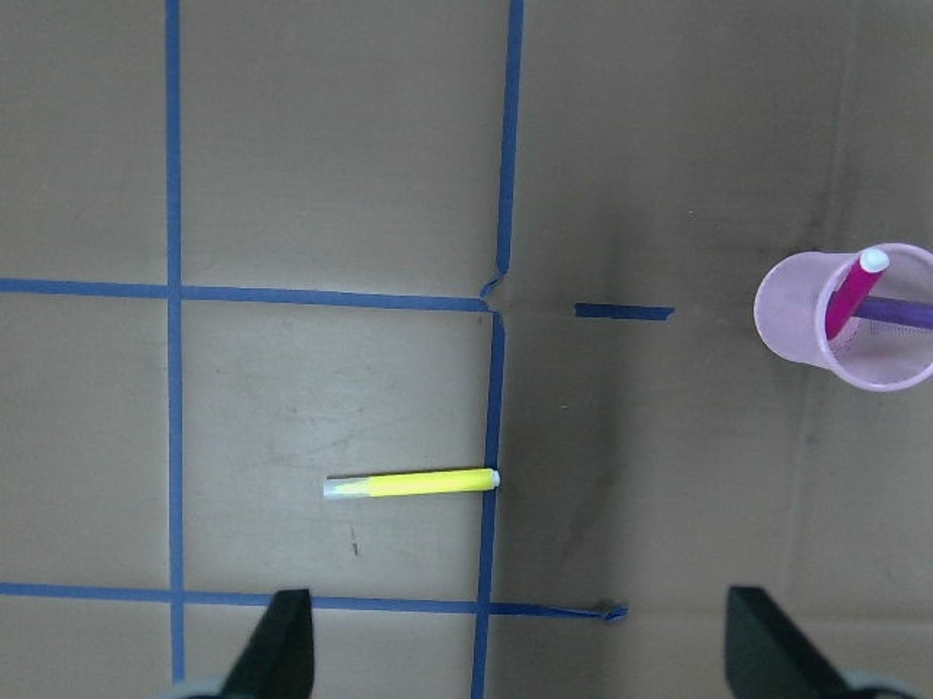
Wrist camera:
Query: Am I to the right of the pink pen at x=869, y=268, meaning I should slide left? Reply YES or NO.
Result: NO
Query: How far is it, along the gripper's heading, from the fingertips to the pink pen at x=869, y=268? I need it in m. Tell me briefly.
Result: Around 0.239 m forward.
Query: In the eye-in-hand camera, how far vertically is the pink pen at x=869, y=268 from the gripper's approach line? I need it in m. Answer in a sentence.
Result: Jog 0.081 m up.
